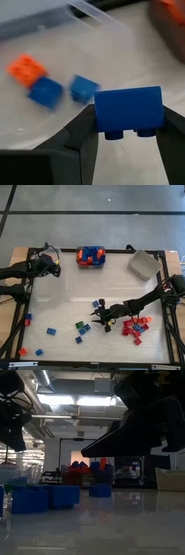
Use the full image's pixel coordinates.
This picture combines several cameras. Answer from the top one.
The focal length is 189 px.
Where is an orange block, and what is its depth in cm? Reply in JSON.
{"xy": [26, 69], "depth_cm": 22.2}
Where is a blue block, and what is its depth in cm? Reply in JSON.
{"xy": [128, 110], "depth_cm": 8.5}
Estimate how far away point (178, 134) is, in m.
0.071
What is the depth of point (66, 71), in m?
0.253
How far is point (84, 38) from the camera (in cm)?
27.5
